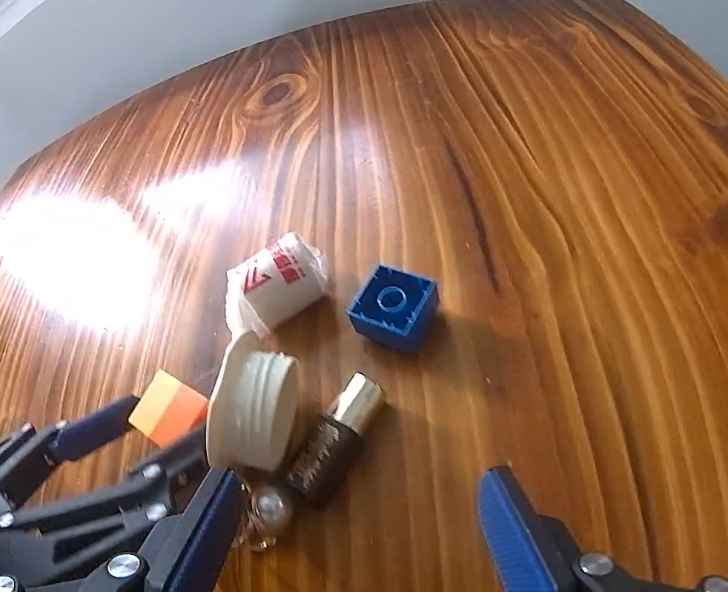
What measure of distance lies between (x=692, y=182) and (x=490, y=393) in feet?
0.676

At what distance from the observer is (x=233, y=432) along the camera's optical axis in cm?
16.5

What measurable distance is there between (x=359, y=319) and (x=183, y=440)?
94 millimetres

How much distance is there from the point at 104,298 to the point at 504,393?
28.9 centimetres

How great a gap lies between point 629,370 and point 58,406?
1.149ft

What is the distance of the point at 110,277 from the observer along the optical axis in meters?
0.323

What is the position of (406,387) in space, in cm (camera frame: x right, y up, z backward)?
(2.0, -4.2, -20.9)

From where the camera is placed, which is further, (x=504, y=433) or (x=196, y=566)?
(x=504, y=433)

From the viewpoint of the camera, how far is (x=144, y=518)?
0.402 ft

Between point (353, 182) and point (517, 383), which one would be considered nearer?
point (517, 383)

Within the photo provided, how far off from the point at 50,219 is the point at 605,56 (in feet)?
1.974

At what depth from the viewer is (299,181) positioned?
0.321 m

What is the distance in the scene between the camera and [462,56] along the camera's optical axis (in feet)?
1.254

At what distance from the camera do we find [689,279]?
7.96 inches

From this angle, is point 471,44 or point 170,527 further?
point 471,44

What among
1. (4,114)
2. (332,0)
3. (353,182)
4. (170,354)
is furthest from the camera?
(4,114)

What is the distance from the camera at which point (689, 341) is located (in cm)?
18.3

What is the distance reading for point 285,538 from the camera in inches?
7.07

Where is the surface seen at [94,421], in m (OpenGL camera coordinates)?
(-0.137, -0.059, -0.196)

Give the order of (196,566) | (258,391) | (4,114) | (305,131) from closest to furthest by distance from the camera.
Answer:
(196,566), (258,391), (305,131), (4,114)

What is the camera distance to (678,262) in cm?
20.9

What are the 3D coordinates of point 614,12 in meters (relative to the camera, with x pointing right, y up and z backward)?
(0.294, 0.349, -0.407)

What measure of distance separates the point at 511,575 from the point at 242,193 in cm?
31.0
